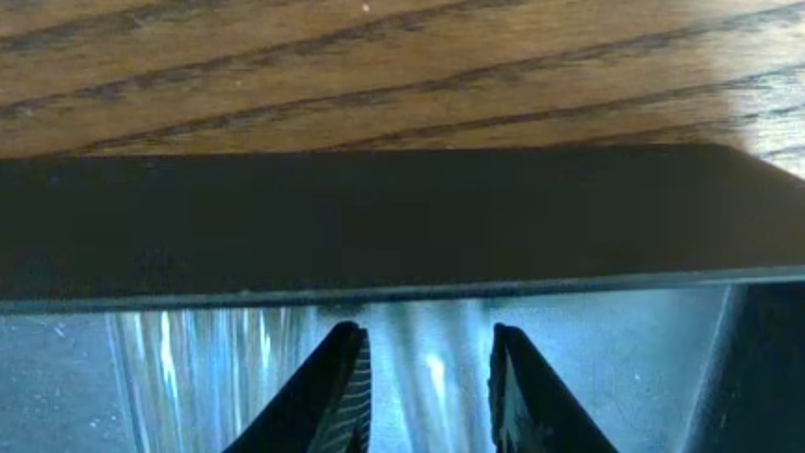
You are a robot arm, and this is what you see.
Am I, at my fingertips, closer than 1.7 inches to the test tube at [435, 398]? Yes
I need the offset from my fingertips to the tray at [395, 230] along my own left/right, up/down and forward/back axes. [inches] Left 0.1 inches; up 1.4 inches; back 0.7 inches
